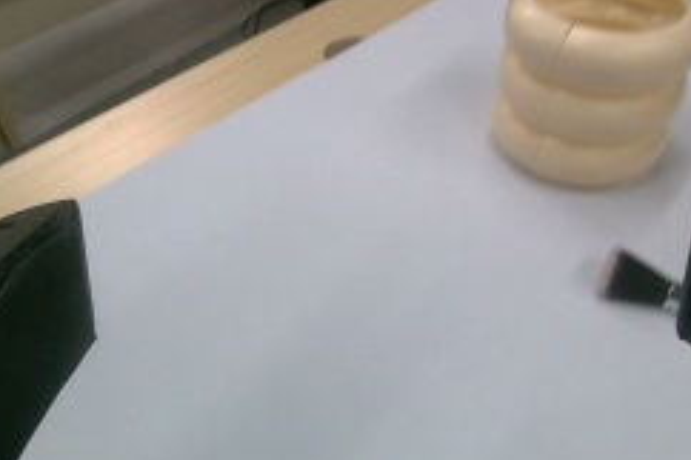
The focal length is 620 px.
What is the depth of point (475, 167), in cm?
38.1
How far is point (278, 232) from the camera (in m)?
0.349
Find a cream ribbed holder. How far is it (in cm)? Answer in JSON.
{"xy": [598, 115], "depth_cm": 32.1}
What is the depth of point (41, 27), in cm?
146.5
